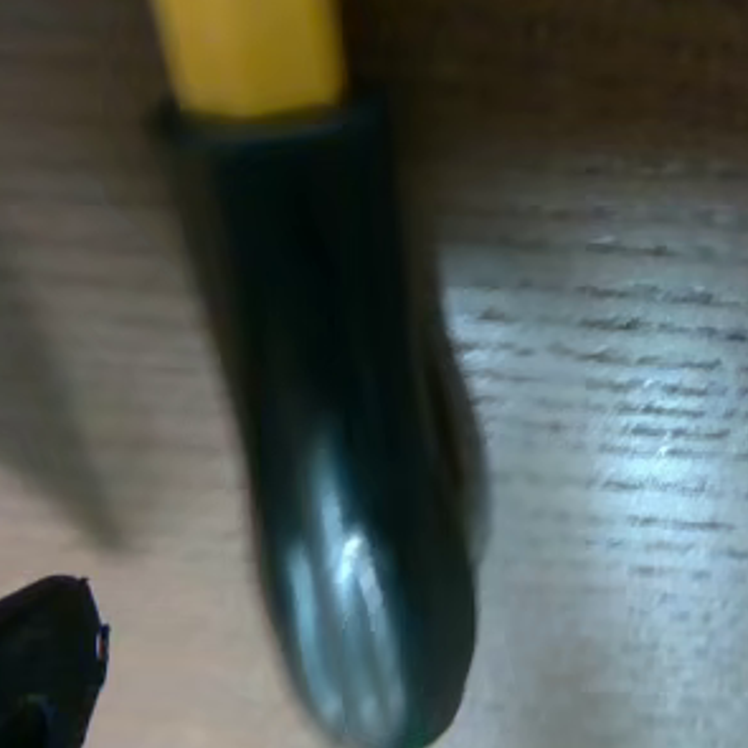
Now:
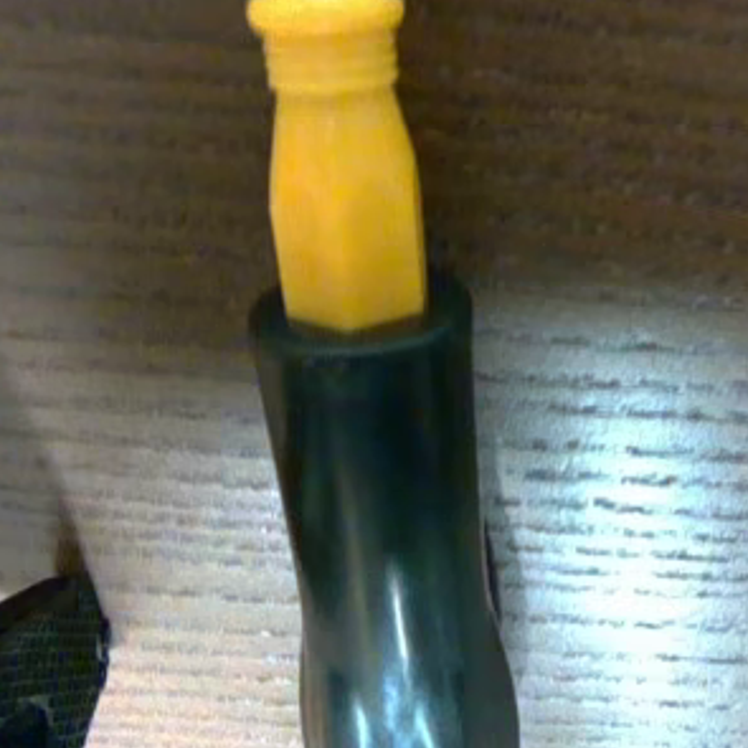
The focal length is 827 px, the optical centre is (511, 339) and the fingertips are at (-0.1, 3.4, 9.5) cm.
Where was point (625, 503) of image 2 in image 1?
[587, 348]
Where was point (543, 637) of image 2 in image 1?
[509, 496]
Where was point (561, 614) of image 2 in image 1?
[526, 471]
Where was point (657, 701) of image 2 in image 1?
[632, 567]
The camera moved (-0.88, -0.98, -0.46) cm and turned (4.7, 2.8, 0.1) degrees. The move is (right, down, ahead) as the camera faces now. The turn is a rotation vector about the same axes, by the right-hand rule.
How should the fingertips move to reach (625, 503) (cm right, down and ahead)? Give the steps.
Same point in image 1: (587, 348)
Lens distortion: small
Without the rotation = (587, 348) rotated by (-4.7, -2.8, -0.1) degrees = (547, 416)
Shift in y = 416 - 503 = -87 px
Pixels from centre = 416 - 339 = 77 px
Depth = (focal length · move down - pixels from centre · move ahead) / shift = (827 · (-0.98) - 77 · (-0.46)) / (-87) = (-810.46 - (-35.42)) / (-87) = -775.04 / (-87) = 8.9 cm
Right of the camera = (x - centre x) · depth / focal length = (625 - 511) · 8.9 / 827 = 1.2 cm
Down from the camera = (y - centre y) · depth / focal length = (503 - 339) · 8.9 / 827 = 1.8 cm
From the fingertips = (right, down, depth) - fingertips = (1.2, 1.8, 8.9) - (-0.1, 3.4, 9.5) = (1.3, -1.6, -0.6) cm
Between the fingers? maybe
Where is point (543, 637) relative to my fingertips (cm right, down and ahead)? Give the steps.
Same point in image 1: (509, 496)
Lens distortion: small
Without the rotation = (509, 496) rotated by (-4.7, -2.8, -0.1) degrees = (468, 568)
Shift in x = 468 - 543 = -75 px
Pixels from centre = 468 - 511 = -43 px
Depth = (focal length · move right - pixels from centre · move ahead) / shift = (827 · (-0.88) - (-43) · (-0.46)) / (-75) = (-727.76 - 19.78) / (-75) = -747.54 / (-75) = 10.0 cm
Right of the camera = (x - centre x) · depth / focal length = (543 - 511) · 10.0 / 827 = 0.4 cm
Down from the camera = (y - centre y) · depth / focal length = (637 - 339) · 10.0 / 827 = 3.6 cm
From the fingertips = (right, down, depth) - fingertips = (0.4, 3.6, 10.0) - (-0.1, 3.4, 9.5) = (0.5, 0.2, 0.5) cm
Between the fingers? yes
